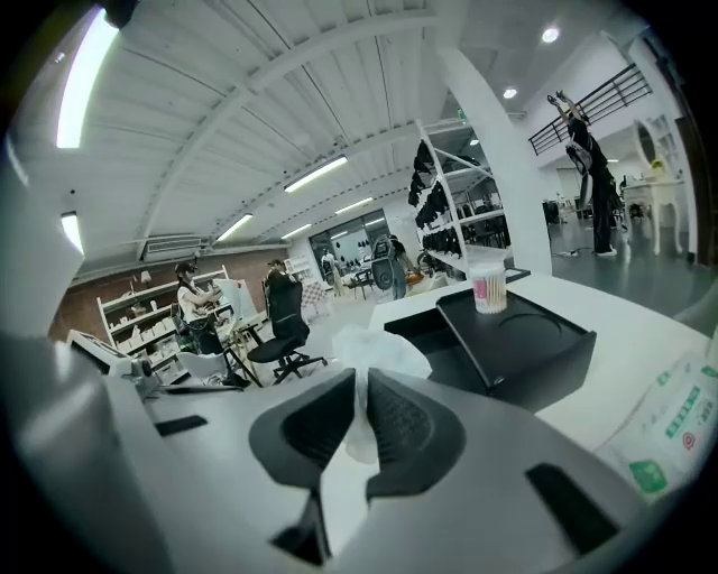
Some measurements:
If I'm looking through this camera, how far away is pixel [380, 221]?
5.33 m
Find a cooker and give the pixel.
Not in frame
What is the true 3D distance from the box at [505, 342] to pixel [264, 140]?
3.12 m
